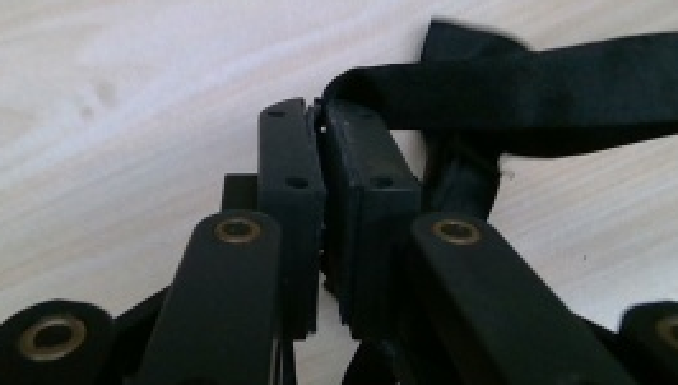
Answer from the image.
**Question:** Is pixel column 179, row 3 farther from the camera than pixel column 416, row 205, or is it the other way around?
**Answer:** pixel column 179, row 3

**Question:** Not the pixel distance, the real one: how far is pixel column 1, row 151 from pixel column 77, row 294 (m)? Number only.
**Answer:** 0.052

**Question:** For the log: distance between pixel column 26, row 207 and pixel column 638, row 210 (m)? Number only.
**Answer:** 0.190

